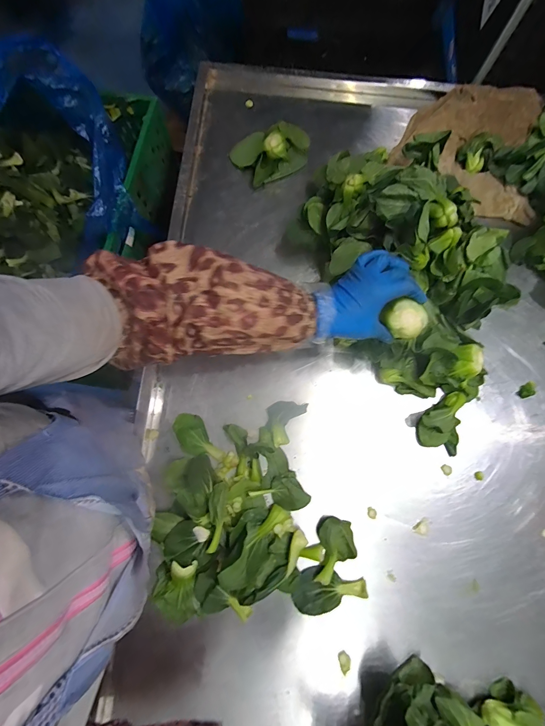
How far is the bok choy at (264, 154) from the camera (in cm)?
58.1
